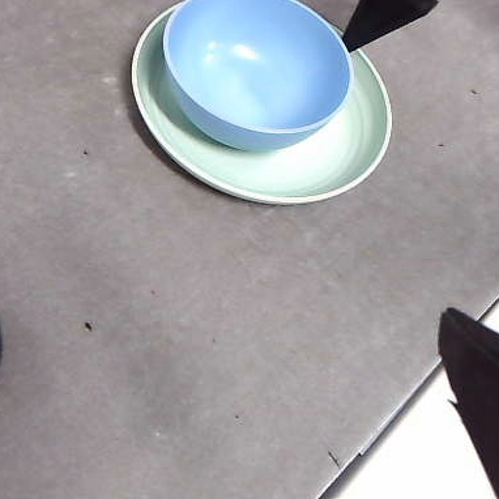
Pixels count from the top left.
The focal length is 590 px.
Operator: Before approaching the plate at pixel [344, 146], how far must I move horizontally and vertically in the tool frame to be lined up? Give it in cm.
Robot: right: 9.4, down: 6.2
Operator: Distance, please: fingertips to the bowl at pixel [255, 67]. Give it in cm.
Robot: 37.1
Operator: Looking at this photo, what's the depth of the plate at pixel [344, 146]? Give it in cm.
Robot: 46.4
